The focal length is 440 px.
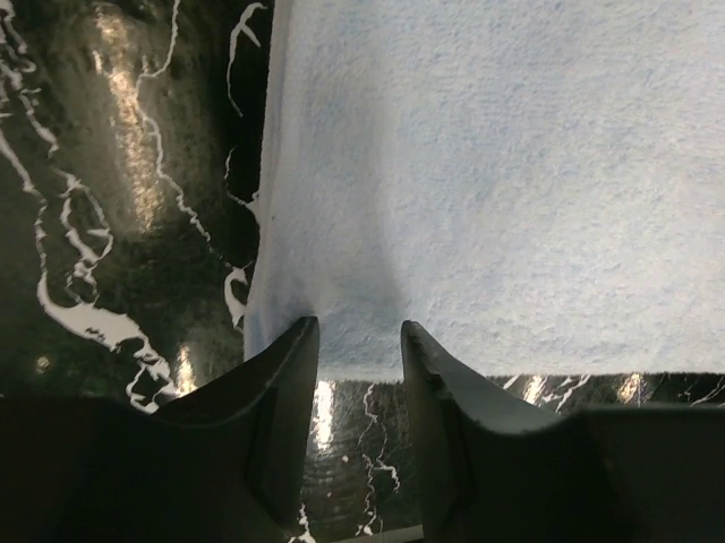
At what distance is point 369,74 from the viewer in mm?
120

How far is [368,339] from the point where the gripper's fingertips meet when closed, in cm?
1.6

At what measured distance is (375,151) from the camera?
13.1 centimetres

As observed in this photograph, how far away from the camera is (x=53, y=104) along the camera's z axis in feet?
0.357

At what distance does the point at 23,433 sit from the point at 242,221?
10.9cm

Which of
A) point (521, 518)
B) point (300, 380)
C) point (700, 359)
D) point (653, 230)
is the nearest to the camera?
point (521, 518)

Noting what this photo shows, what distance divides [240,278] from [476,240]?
0.267 ft

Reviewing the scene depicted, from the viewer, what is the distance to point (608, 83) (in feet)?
0.444

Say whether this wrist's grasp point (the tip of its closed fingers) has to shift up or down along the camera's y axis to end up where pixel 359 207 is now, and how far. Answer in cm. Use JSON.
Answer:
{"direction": "up", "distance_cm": 4.1}

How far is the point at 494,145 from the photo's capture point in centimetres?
13.8

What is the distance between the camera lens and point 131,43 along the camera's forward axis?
10.6 centimetres

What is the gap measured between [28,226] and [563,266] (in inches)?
6.92

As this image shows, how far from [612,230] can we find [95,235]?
0.576 feet

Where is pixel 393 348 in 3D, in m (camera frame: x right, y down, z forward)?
(0.011, 0.028, 0.170)

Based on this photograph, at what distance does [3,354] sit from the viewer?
14.2 cm

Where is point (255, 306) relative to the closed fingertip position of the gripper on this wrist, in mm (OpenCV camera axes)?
(-36, -9, 4)

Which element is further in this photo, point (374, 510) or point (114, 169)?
point (374, 510)

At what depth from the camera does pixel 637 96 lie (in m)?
0.139

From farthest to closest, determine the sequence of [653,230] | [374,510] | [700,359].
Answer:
[374,510] > [700,359] > [653,230]

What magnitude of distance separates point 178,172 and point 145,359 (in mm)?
72

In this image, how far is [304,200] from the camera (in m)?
0.136

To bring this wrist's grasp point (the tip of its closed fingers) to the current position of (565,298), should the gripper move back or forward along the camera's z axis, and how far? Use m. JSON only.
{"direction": "forward", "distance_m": 0.025}

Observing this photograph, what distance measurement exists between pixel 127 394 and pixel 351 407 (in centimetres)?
9.0

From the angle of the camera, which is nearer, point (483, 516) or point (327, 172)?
point (483, 516)

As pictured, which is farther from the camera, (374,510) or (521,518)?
(374,510)

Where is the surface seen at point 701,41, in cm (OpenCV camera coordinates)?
(10.4, -7.2, 13.4)

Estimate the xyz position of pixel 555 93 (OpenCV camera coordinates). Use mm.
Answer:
(58, -56, 133)
